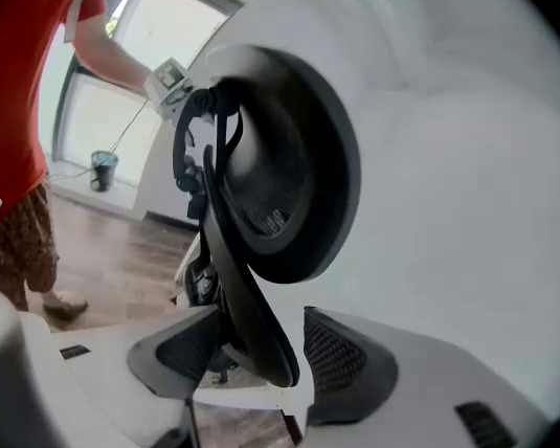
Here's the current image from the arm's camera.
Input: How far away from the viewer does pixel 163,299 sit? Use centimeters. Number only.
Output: 81.3
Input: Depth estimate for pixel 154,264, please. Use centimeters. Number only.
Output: 94.0
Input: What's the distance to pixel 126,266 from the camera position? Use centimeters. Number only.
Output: 75.2
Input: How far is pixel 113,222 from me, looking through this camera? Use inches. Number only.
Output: 33.5
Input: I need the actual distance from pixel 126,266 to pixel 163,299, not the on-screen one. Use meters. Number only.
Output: 0.351
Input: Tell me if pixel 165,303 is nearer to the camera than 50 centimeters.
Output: No.
